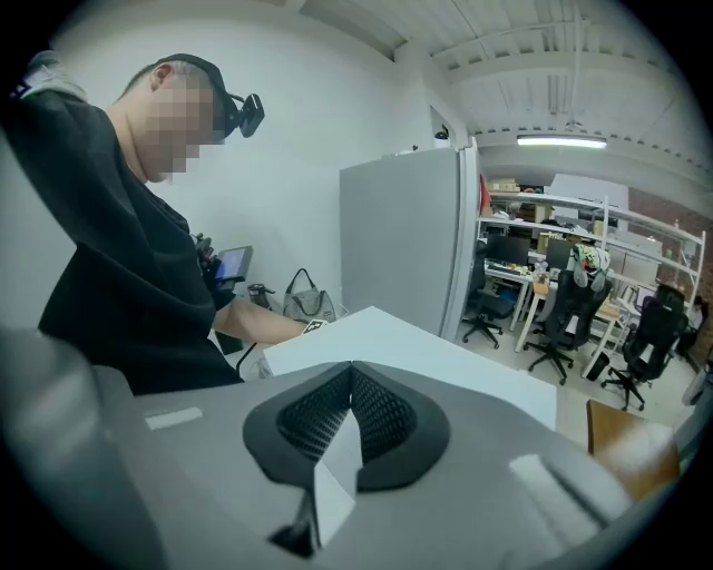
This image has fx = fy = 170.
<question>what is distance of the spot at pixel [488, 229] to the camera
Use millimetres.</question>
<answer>2365</answer>
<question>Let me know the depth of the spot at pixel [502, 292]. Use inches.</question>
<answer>78.6</answer>
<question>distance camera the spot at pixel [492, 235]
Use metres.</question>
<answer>1.816</answer>
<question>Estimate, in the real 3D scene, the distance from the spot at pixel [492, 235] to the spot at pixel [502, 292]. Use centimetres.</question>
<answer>84.5</answer>
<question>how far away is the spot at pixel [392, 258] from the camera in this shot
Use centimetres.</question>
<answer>58.0</answer>
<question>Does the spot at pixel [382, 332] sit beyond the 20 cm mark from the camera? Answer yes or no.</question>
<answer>yes</answer>
